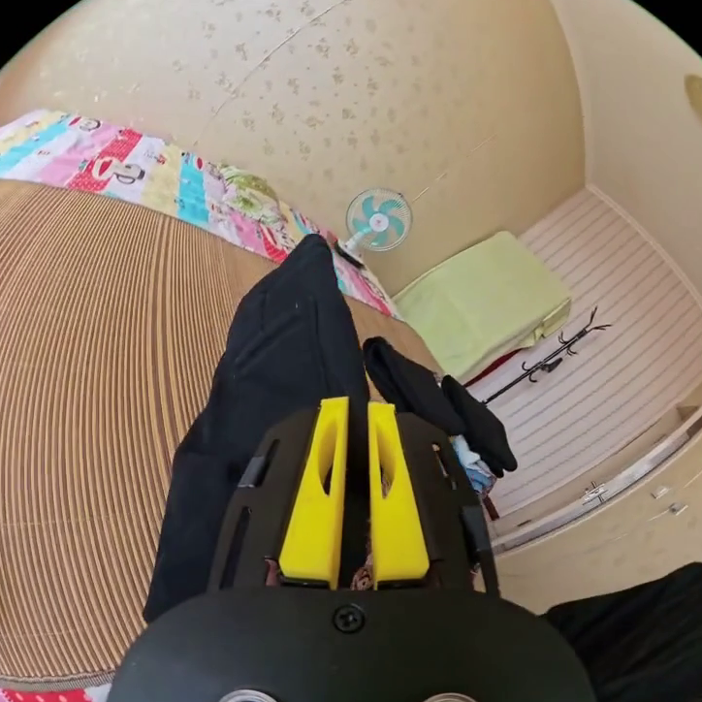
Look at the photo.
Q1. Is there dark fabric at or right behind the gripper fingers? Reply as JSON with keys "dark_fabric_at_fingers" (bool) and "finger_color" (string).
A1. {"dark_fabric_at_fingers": true, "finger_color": "yellow"}

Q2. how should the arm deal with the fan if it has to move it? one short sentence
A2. Grip it by the stand or base and keep the fingers clear of the blade guard.

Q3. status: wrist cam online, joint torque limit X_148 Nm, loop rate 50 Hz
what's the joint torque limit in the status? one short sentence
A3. The joint torque limit is X_148 Nm.

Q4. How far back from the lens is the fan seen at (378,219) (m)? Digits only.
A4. 1.50

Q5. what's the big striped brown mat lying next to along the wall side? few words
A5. a colorful patterned blanket

